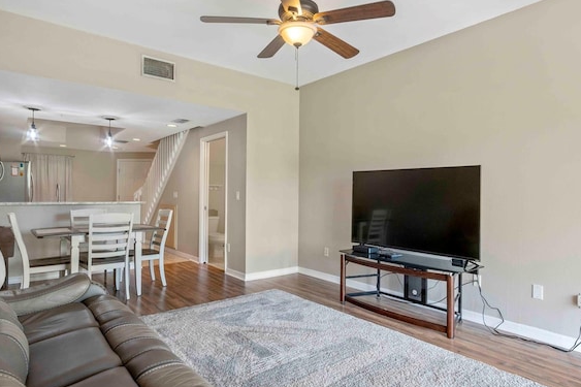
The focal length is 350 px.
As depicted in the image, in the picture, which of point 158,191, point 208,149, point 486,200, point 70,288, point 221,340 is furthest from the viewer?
point 158,191

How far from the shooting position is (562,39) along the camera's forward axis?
2.79 meters

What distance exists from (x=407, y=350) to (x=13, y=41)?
4.20 meters

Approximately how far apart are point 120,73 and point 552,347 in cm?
465

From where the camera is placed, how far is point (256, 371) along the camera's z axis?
2261mm

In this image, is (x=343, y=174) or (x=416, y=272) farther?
(x=343, y=174)

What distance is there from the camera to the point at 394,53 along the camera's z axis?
13.0ft

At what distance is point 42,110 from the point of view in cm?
475

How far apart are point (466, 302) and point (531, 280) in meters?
0.62

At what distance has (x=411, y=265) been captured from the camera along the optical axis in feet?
10.4

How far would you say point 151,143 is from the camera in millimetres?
8111

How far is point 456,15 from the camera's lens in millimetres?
3143

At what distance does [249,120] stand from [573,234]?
370 centimetres

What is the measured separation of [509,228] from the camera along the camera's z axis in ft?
10.1

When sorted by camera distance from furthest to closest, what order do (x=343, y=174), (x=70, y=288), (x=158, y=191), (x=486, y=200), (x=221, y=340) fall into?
(x=158, y=191)
(x=343, y=174)
(x=486, y=200)
(x=221, y=340)
(x=70, y=288)

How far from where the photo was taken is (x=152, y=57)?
3.87 meters

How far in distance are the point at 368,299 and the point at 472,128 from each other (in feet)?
6.74

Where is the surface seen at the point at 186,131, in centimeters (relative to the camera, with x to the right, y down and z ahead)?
(-188, -112, 636)

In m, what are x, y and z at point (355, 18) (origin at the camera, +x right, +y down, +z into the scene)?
(0.43, -1.15, 2.32)

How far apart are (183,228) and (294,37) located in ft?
15.8

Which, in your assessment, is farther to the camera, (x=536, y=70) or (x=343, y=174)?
(x=343, y=174)

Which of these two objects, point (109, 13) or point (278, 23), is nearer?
point (278, 23)

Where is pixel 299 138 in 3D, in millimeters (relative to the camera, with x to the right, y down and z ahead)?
(140, -819, 5287)
